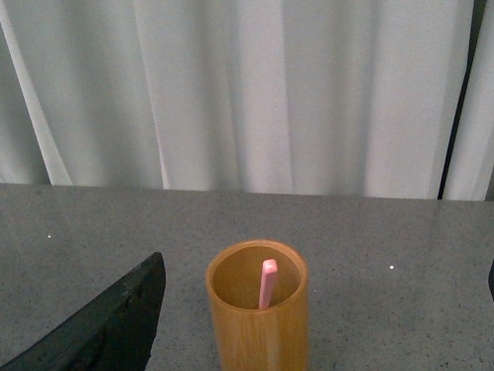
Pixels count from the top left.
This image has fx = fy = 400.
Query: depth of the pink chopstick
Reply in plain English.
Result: The pink chopstick sits about 211 mm away.
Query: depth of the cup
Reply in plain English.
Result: The cup sits about 293 mm away.
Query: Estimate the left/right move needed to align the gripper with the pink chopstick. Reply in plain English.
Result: 17 mm to the left to line up with the pink chopstick.
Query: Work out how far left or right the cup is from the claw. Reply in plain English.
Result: 26 mm to the left to line up with the cup.
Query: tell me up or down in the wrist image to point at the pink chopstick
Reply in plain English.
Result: The answer is down.
